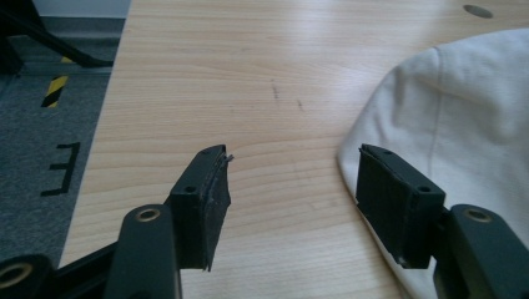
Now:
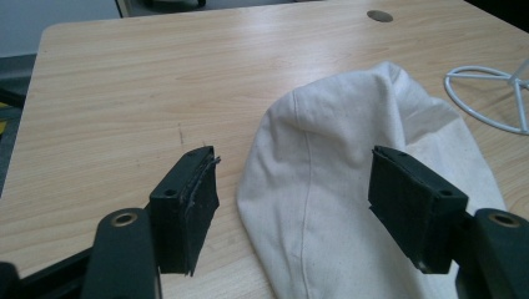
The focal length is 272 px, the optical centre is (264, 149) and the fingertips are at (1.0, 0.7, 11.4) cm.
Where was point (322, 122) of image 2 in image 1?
[474, 83]
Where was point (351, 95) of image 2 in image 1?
[521, 53]
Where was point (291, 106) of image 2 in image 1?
[435, 62]
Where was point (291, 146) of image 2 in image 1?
[416, 111]
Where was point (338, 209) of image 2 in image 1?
[471, 187]
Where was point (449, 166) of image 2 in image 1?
out of view
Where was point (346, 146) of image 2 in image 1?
[496, 115]
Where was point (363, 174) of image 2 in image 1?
[511, 151]
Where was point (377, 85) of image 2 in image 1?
out of view
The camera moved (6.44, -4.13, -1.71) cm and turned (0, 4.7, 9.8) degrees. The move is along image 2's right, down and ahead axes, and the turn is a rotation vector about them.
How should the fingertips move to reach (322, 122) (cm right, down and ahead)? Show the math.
Same point in image 1: (474, 83)
Lens distortion: small
Corrected for the turn = (474, 83) rotated by (0, -4.7, -9.8) degrees = (427, 56)
Shift in x = 427 - 322 = 105 px
Pixels from centre = 427 - 264 = 163 px
Depth = (focal length · move right - pixels from centre · move ahead) / shift = (272 · 6.44 - 163 · (-1.71)) / 105 = (1751.68 - (-278.73)) / 105 = 2030.41 / 105 = 19.3 cm
Right of the camera = (x - centre x) · depth / focal length = (322 - 264) · 19.3 / 272 = 4.1 cm
Down from the camera = (y - centre y) · depth / focal length = (122 - 149) · 19.3 / 272 = -1.9 cm
Offset = (right, down, depth) - fingertips = (4.1, -1.9, 19.3) - (1.0, 0.7, 11.4) = (3.1, -2.6, 7.9) cm
Between the fingers? no
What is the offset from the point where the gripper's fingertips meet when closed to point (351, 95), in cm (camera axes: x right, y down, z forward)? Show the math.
Same point in image 1: (521, 53)
Lens distortion: small
Corrected for the turn = (521, 53) rotated by (0, -4.7, -9.8) degrees = (464, 22)
Shift in x = 464 - 351 = 113 px
Pixels from centre = 464 - 264 = 200 px
Depth = (focal length · move right - pixels from centre · move ahead) / shift = (272 · 6.44 - 200 · (-1.71)) / 113 = (1751.68 - (-342)) / 113 = 2093.68 / 113 = 18.5 cm
Right of the camera = (x - centre x) · depth / focal length = (351 - 264) · 18.5 / 272 = 5.9 cm
Down from the camera = (y - centre y) · depth / focal length = (95 - 149) · 18.5 / 272 = -3.7 cm
Offset = (right, down, depth) - fingertips = (5.9, -3.7, 18.5) - (1.0, 0.7, 11.4) = (4.9, -4.4, 7.1) cm
Between the fingers? no
